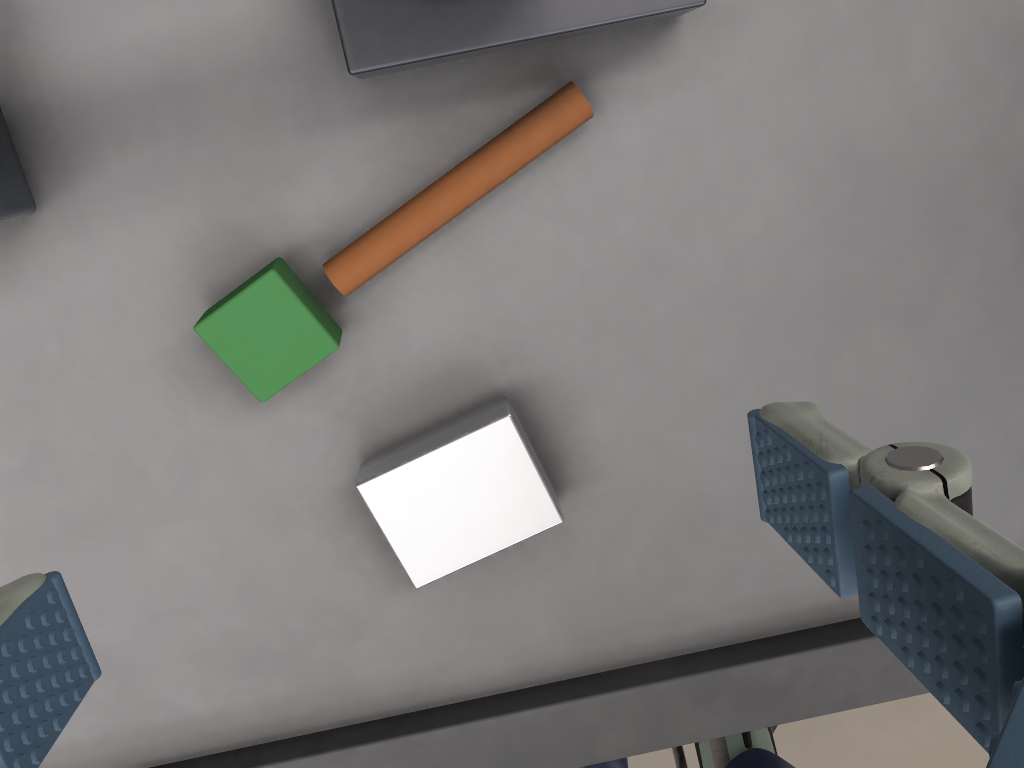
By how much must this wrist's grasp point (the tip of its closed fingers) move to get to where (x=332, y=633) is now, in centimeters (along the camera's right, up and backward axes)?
(-8.7, -11.5, -32.2)

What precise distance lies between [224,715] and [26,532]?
0.514ft

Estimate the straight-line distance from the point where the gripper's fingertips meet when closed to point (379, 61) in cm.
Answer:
26.1

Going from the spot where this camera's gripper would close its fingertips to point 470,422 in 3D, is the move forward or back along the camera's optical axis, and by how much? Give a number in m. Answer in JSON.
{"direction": "forward", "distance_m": 0.270}

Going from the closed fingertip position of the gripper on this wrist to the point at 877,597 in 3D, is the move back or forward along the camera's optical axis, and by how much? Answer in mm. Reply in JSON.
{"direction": "back", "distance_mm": 41}

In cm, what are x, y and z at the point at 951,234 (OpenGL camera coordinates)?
(23.5, 8.0, -44.6)

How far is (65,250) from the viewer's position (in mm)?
413

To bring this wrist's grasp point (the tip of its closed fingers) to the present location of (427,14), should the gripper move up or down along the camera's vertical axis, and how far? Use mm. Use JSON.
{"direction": "up", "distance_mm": 190}

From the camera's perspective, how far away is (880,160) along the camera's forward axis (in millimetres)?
431

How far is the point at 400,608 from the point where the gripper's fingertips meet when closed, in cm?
33.8

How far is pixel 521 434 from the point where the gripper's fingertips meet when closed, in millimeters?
263

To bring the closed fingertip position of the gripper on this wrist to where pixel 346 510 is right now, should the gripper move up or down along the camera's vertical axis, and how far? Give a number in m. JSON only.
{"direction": "down", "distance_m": 0.039}

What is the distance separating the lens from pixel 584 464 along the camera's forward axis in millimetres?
470

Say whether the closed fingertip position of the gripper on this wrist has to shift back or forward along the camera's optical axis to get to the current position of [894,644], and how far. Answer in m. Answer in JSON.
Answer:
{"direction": "back", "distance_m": 0.043}

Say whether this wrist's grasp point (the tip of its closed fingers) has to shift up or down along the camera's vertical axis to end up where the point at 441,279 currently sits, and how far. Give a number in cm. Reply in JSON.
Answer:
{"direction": "up", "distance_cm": 8.6}

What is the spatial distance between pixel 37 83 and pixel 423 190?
0.185m

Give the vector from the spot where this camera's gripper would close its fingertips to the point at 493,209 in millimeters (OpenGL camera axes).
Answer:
(9, 120, -255)

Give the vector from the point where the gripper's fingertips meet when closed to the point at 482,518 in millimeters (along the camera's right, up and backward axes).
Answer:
(2, -39, -273)

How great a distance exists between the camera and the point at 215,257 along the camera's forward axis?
420 millimetres

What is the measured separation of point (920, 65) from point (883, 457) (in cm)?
36.2
